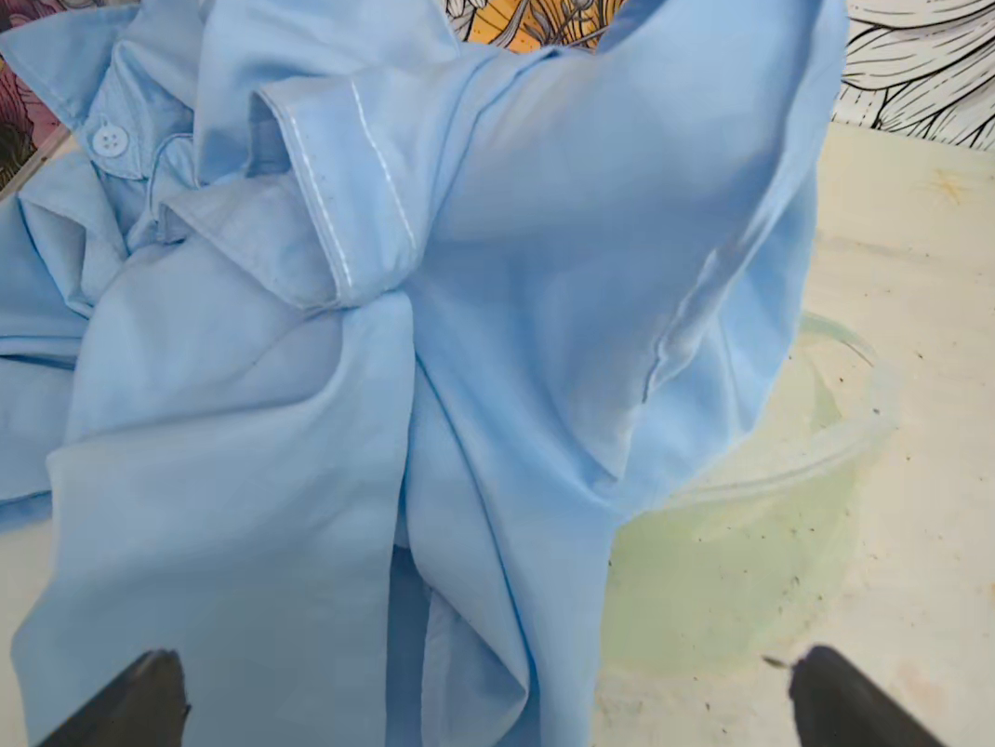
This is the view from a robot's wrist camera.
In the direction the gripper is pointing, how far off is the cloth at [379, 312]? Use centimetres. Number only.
8
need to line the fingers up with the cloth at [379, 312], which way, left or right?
left
